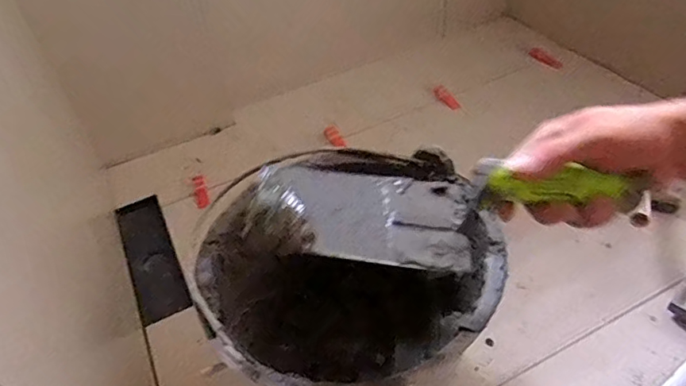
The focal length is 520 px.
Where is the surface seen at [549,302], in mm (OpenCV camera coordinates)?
(307, 163, 769)

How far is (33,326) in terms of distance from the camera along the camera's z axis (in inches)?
29.95

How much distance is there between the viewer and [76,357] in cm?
73.7

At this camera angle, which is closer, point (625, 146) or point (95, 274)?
point (625, 146)

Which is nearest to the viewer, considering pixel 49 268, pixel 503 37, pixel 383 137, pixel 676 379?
pixel 676 379

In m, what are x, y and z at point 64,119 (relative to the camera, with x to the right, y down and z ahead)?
(-0.553, -0.146, 1.025)

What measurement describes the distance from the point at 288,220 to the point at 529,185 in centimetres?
18.1

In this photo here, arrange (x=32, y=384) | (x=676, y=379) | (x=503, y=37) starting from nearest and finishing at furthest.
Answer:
(x=676, y=379), (x=32, y=384), (x=503, y=37)

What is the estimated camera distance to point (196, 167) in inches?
42.41

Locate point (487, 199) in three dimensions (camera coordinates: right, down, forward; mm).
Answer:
(111, 5, 396)

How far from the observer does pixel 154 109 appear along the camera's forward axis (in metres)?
1.199

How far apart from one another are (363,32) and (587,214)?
1071mm

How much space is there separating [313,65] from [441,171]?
83.1cm

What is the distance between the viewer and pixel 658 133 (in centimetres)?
36.4

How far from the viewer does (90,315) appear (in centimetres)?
80.0

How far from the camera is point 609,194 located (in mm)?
378

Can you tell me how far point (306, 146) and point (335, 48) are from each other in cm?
38.2

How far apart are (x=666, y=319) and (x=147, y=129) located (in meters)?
1.055

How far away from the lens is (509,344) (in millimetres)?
721

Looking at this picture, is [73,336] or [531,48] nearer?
[73,336]

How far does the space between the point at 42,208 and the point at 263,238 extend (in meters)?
0.745

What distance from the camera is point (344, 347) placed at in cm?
72.8

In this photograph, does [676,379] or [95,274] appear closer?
[676,379]
